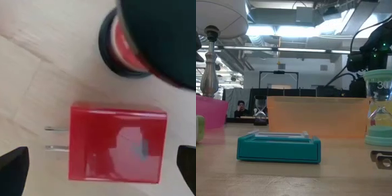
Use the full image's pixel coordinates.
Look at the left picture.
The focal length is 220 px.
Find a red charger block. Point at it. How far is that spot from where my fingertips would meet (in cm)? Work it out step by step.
Where the fingertips would meet: pixel (105, 156), depth ≈ 10.9 cm
Red charger block: pixel (118, 143), depth ≈ 12.7 cm
Forward = object depth - fingertip depth = 12.7 - 10.9 = 1.8 cm
Right of the fingertips ≈ 0.9 cm
Down from the fingertips ≈ -0.5 cm
Total distance = √(forward² + right² + down²) = √(1.8² + 0.9² + (-0.5)²) = 2.1 cm
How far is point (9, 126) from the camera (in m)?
0.153
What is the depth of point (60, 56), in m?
0.142
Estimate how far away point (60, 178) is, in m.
0.160
